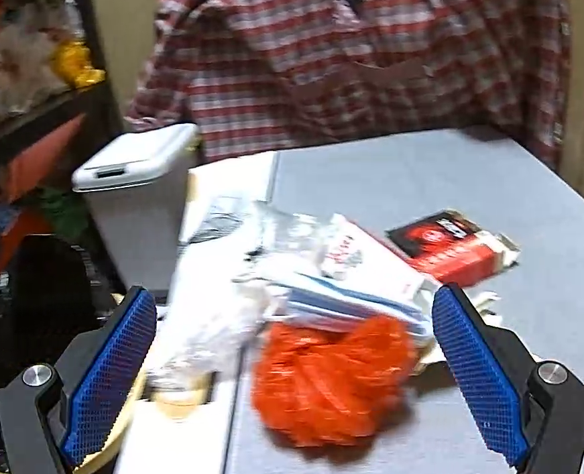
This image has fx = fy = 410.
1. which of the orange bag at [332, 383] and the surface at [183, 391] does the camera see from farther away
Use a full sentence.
As for the orange bag at [332, 383] and the surface at [183, 391], the farther away is the surface at [183, 391].
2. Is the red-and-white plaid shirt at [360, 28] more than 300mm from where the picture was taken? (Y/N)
Y.
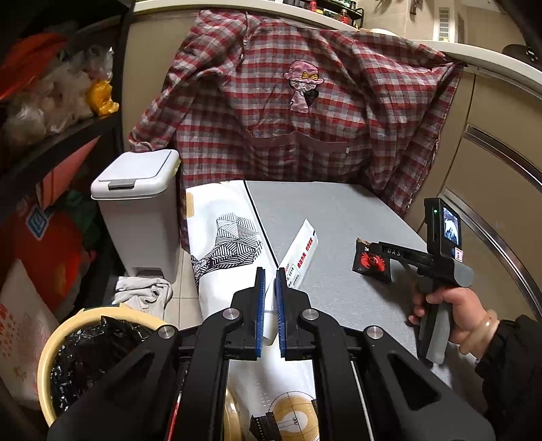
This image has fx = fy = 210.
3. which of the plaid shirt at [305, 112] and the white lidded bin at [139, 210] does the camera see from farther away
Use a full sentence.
As for the plaid shirt at [305, 112] and the white lidded bin at [139, 210], the farther away is the plaid shirt.
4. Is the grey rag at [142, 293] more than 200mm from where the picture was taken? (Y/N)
Y.
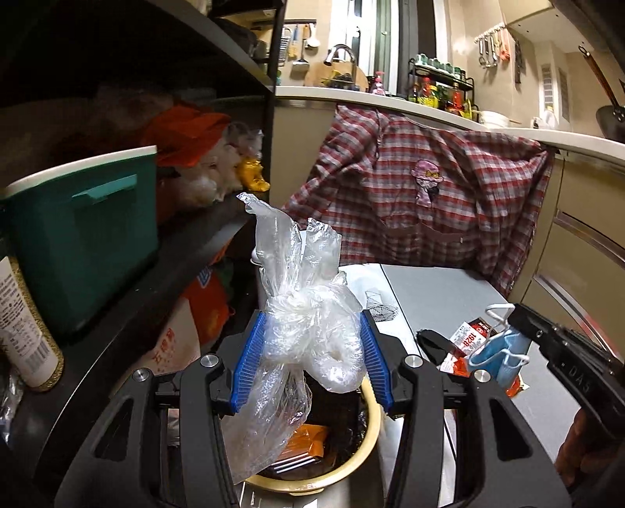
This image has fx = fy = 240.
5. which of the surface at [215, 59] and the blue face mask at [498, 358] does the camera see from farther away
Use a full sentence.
As for the surface at [215, 59] and the blue face mask at [498, 358], the farther away is the surface at [215, 59].
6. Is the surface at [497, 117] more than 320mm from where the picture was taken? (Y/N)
Y.
